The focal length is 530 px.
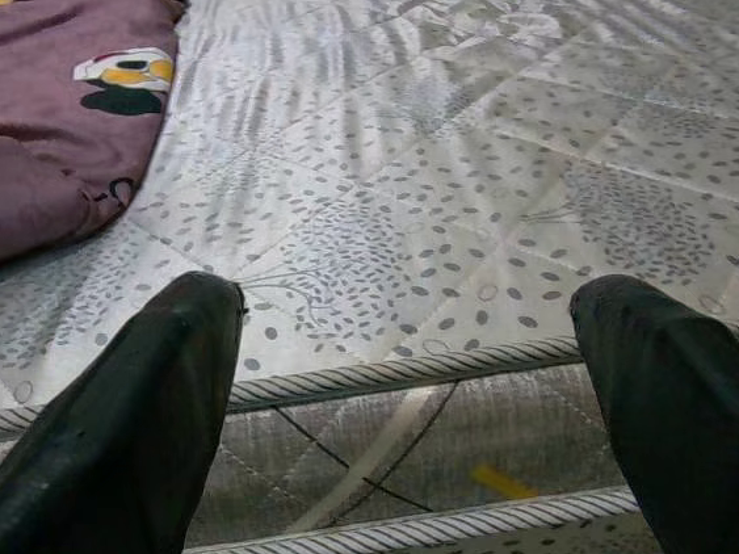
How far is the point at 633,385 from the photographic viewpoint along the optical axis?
82 millimetres

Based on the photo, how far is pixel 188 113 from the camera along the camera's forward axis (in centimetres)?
42.1

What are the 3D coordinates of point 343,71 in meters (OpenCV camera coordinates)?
(-0.022, -0.178, 0.457)

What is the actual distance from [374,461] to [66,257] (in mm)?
203

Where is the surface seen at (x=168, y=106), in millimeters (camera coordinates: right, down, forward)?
(-162, -138, 429)

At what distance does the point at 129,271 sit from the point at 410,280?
0.487 feet

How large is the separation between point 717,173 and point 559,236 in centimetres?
11.3

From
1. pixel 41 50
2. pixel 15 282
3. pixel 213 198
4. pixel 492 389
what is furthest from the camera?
pixel 41 50

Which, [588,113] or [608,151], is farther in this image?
[588,113]

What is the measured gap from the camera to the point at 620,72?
41.4cm

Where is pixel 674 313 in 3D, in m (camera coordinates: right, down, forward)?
(0.044, 0.005, 0.077)

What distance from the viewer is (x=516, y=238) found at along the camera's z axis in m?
0.277

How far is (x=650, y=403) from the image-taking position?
0.077 metres

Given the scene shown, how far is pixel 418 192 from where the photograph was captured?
0.314m

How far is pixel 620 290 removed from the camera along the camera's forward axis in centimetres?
9.0

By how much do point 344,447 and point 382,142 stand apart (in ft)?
0.705

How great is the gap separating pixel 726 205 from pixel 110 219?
0.348 m

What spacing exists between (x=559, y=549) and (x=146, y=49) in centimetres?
50.3

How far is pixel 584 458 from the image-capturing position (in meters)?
0.227

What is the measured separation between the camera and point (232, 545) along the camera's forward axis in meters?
0.232

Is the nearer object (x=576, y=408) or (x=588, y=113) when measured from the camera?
(x=576, y=408)

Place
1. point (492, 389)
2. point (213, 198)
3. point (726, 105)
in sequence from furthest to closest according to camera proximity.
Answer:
point (726, 105) > point (213, 198) > point (492, 389)

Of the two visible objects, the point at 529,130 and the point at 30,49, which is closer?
the point at 529,130
